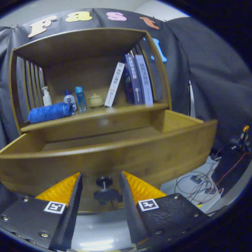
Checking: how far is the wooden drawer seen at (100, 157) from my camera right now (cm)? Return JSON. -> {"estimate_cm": 14.9}
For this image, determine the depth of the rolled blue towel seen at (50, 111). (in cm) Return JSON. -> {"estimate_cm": 33.4}
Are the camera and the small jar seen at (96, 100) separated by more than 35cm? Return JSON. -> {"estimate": true}
